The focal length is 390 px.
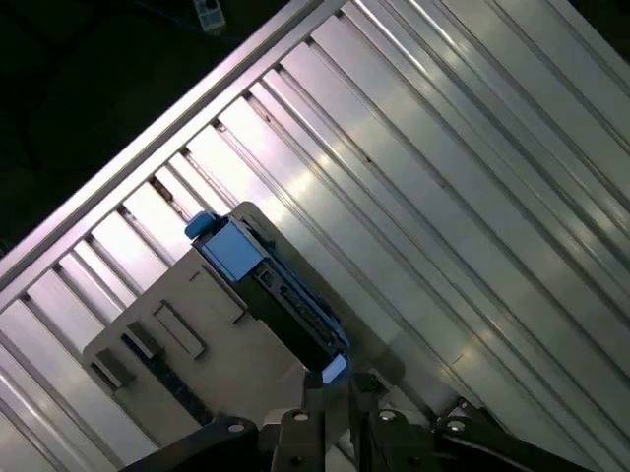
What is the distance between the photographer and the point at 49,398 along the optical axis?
1.163ft

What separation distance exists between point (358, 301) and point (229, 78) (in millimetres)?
246

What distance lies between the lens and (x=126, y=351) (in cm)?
35.0

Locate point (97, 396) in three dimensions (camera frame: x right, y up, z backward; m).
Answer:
(-0.198, -0.144, -0.356)

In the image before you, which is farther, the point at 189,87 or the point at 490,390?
the point at 189,87

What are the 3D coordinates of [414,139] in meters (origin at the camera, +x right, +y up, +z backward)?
(0.098, 0.097, -0.375)

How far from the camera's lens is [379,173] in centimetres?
37.6

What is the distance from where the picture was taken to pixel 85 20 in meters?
1.21

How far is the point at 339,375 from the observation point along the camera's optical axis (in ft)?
0.66

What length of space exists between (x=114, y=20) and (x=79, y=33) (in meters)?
0.12

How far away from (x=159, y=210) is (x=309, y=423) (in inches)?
11.96

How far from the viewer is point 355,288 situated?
36.7cm

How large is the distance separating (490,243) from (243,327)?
0.806ft

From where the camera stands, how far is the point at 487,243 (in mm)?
372

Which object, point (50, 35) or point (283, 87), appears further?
point (50, 35)

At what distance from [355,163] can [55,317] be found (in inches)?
12.37

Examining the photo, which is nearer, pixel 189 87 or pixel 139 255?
pixel 139 255

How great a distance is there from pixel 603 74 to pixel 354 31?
248 millimetres

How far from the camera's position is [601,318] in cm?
37.2

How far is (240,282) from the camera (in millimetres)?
209

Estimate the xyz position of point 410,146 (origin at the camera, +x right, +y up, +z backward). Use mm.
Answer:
(95, 91, -376)
